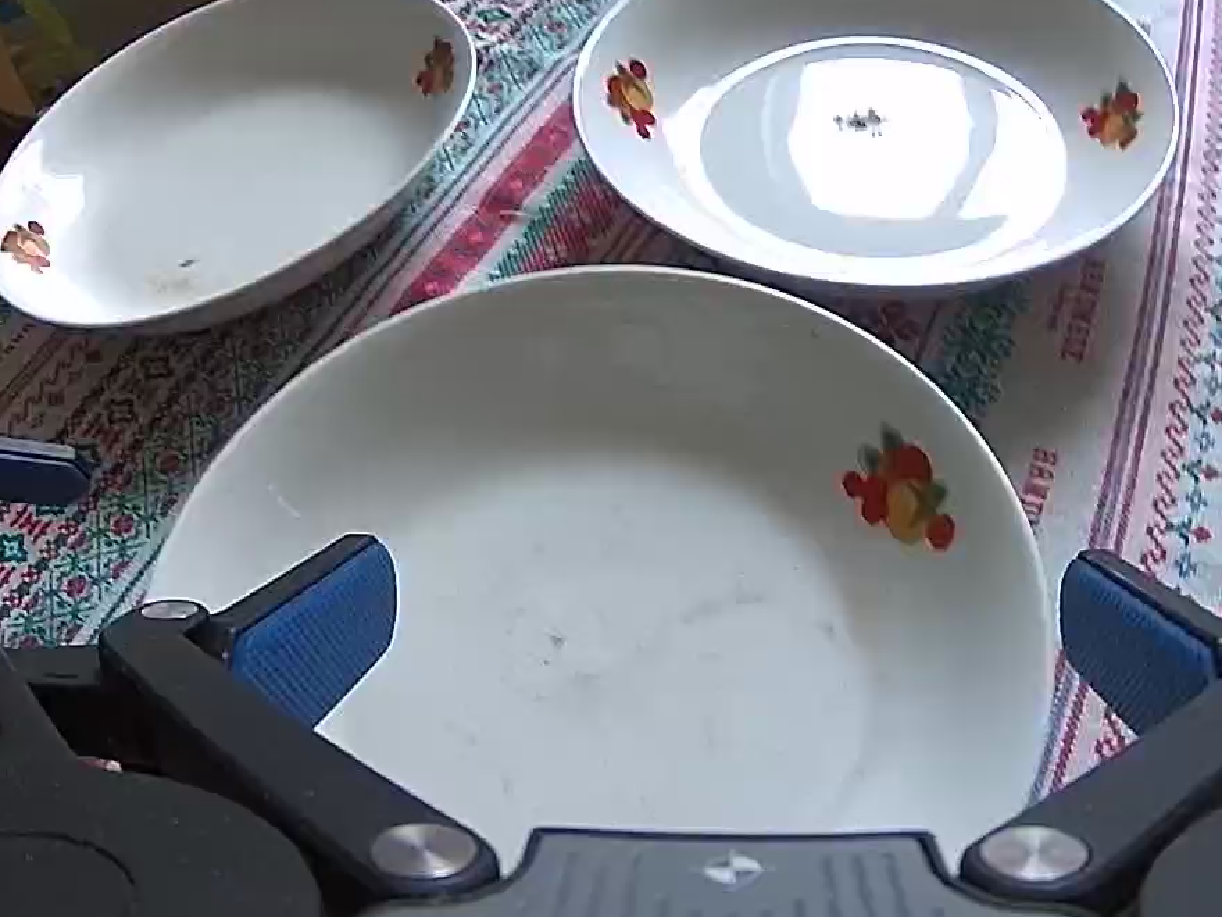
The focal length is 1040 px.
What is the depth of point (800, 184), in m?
0.312
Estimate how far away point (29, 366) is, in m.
0.281
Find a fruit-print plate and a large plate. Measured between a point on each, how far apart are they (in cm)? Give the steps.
Fruit-print plate: at (715, 573), depth ≈ 21.9 cm
Large plate: at (847, 102), depth ≈ 33.8 cm
Offset in the image plane ≈ 13.3 cm
Depth offset = 33.8 − 21.9 = 11.9 cm
Distance = √(offset in the image plane² + depth offset²) = √(13.3² + 11.9²) = 17.8 cm
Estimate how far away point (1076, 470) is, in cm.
23.7
